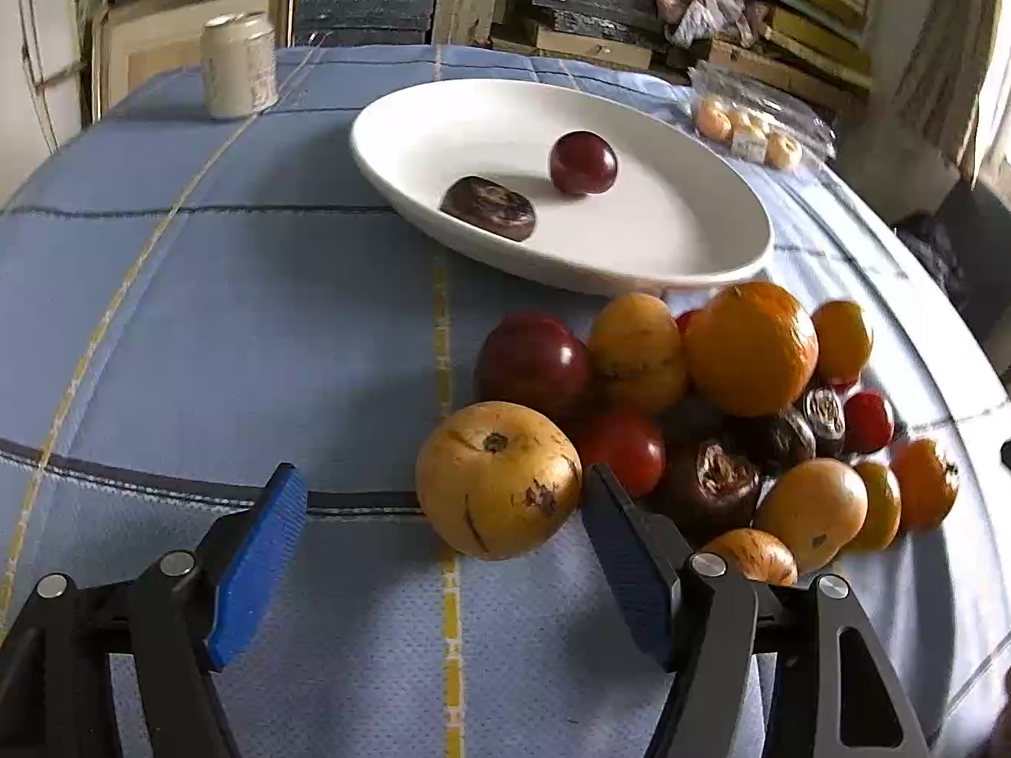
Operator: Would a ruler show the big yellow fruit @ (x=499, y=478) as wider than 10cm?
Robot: no
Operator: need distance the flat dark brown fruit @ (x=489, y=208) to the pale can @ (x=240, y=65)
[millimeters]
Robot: about 266mm
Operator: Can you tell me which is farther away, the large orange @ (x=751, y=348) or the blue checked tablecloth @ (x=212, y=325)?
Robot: the blue checked tablecloth
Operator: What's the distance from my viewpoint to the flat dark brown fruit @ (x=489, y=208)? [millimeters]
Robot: about 200mm
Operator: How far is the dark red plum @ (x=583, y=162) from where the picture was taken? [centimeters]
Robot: about 25.1cm
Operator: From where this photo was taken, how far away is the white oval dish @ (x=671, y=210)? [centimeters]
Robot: about 27.3cm
